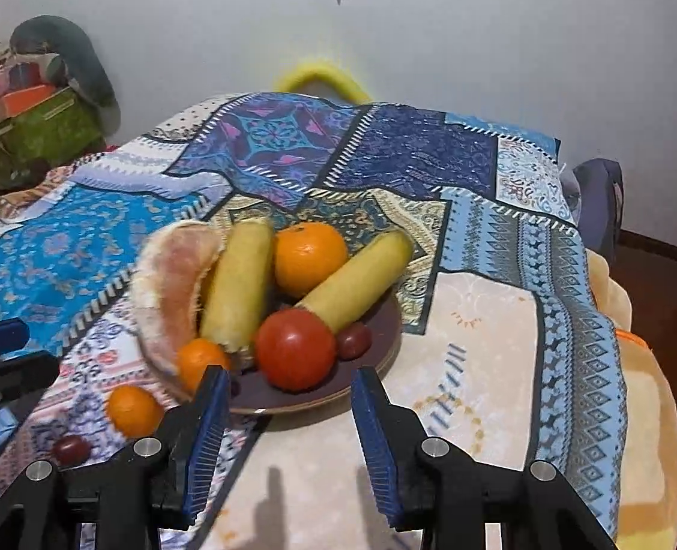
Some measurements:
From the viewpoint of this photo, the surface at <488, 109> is 113cm away.
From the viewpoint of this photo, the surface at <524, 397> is 22cm away.
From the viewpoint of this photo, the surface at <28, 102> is 91cm away.
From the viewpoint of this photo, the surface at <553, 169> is 44cm away.
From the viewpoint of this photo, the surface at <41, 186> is 75cm away.
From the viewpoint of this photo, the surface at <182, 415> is 8cm away.
